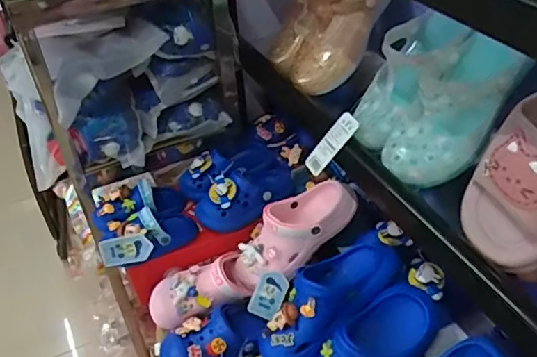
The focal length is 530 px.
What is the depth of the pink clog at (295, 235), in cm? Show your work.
Edge pixels: (237, 282), (342, 183)
Real size ≈ 22.6 cm
Apparent size = √((342 - 237)² + (282 - 183)²) = 144 px
Depth = focal length · real size / apparent size = 530 · 22.6 / 144 = 83.2 cm
